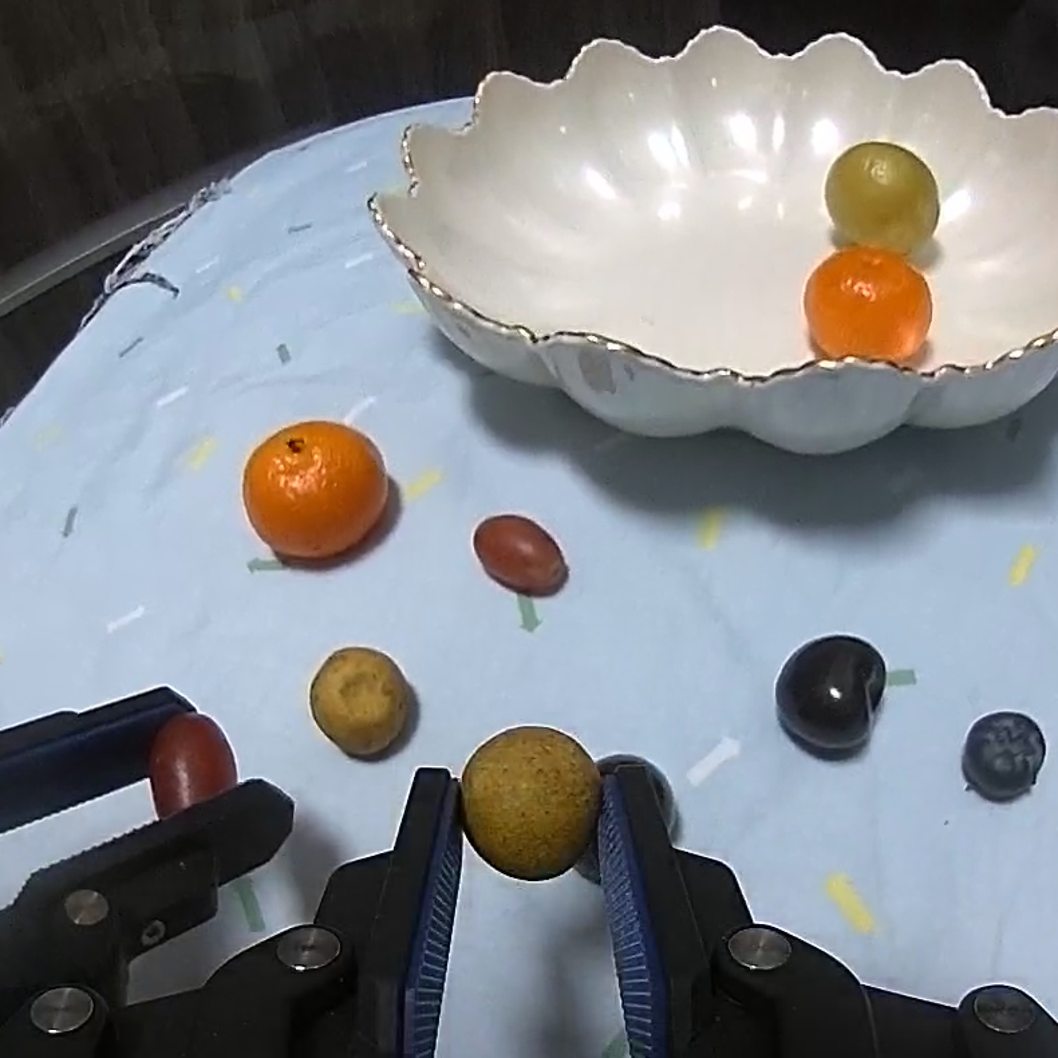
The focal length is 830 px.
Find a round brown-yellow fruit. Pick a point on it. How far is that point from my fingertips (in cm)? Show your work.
Where the fingertips would meet: at (534, 795), depth ≈ 12.9 cm
Round brown-yellow fruit: at (528, 801), depth ≈ 11.1 cm
Ahead = object depth - fingertip depth = 11.1 - 12.9 = -1.8 cm
Right of the fingertips ≈ -0.1 cm
Down from the fingertips ≈ -0.4 cm
Total distance = √(ahead² + right² + down²) = √((-1.8)² + (-0.1)² + (-0.4)²) = 1.8 cm
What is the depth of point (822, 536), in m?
0.231
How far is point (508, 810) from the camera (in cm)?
11.1
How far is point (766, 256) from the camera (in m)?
0.316
